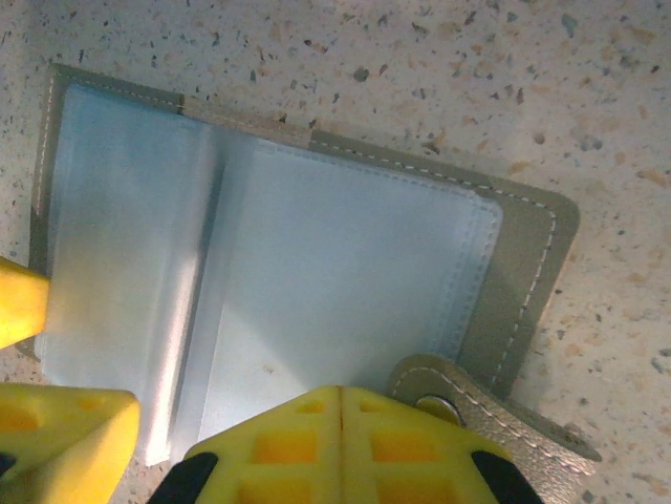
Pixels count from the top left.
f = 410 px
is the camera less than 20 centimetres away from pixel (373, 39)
Yes.
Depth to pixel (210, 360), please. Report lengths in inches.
4.2 inches.
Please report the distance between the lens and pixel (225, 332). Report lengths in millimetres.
105 millimetres.
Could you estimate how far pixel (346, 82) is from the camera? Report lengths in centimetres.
9.6 centimetres.
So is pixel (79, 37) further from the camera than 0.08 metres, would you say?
Yes.
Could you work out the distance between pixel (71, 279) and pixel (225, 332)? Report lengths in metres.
0.061 metres.
